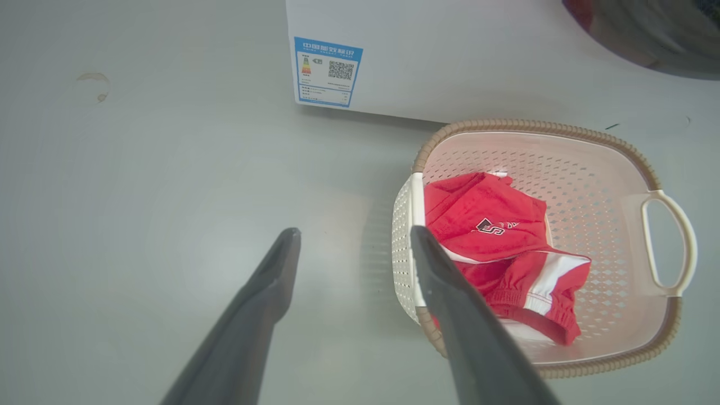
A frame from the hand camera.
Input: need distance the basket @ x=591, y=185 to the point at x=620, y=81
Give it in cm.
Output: 12.4
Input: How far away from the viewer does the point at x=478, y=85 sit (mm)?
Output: 305
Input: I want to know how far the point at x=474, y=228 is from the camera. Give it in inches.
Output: 13.4
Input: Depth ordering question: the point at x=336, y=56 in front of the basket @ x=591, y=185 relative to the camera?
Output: yes
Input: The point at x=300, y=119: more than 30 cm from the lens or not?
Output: yes
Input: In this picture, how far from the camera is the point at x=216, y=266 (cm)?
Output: 34.4
